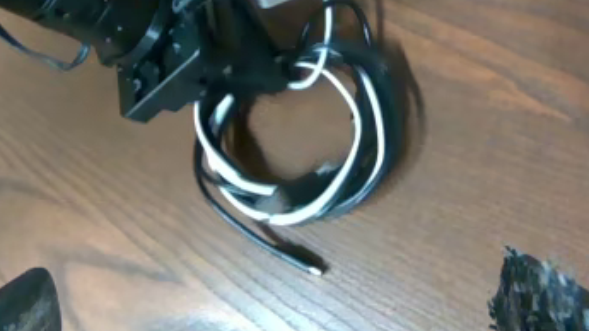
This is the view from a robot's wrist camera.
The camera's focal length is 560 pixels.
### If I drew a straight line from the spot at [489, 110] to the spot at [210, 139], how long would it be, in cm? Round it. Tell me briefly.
Roughly 16 cm in a straight line.

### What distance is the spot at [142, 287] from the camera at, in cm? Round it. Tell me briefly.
Around 37 cm.

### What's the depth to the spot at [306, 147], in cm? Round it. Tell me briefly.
35 cm, roughly.

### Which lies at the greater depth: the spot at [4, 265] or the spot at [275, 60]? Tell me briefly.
The spot at [4, 265] is further away.

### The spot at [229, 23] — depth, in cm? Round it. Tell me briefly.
The spot at [229, 23] sits about 28 cm away.

